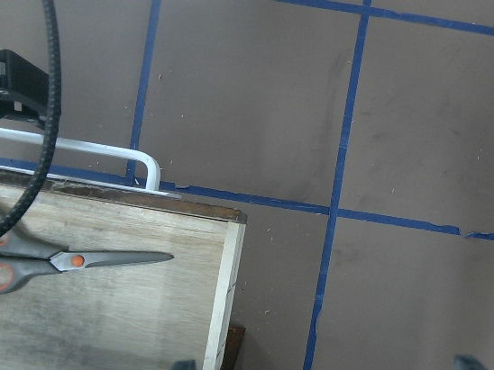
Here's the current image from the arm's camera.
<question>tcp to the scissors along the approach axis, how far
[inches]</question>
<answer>8 in</answer>
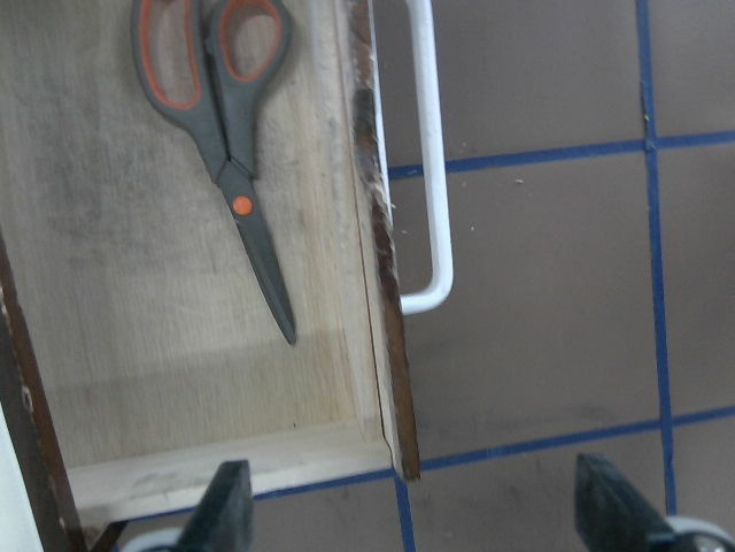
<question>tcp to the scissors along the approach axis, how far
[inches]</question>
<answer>5 in</answer>
